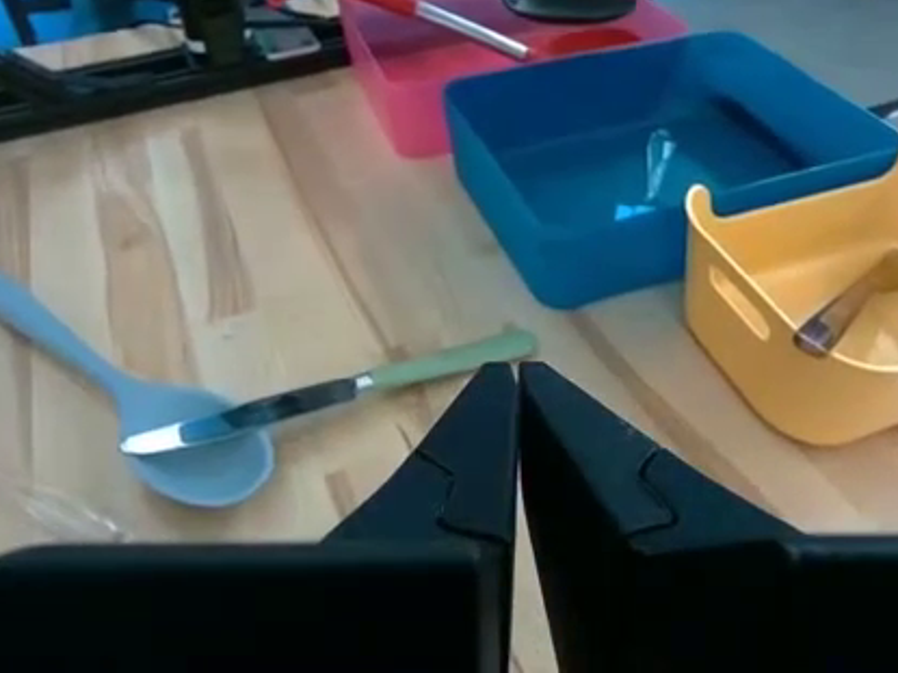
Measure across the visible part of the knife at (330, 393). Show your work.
Physical size ≈ 21.8 cm
Endpoints: (121, 451), (534, 338)
Size in pixels = √((534 − 121)² + (451 − 338)²) = 428 px
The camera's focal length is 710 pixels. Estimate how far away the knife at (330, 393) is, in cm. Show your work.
Distance from the camera = focal length × physical size / size in pixels = 710 × 21.8 / 428 = 36.2 cm
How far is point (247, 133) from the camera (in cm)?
57.9
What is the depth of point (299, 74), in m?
0.65
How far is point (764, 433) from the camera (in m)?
0.36
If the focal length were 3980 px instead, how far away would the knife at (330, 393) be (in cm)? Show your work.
Distance from the camera = focal length × physical size / size in pixels = 3980 × 21.8 / 428 = 202.7 cm
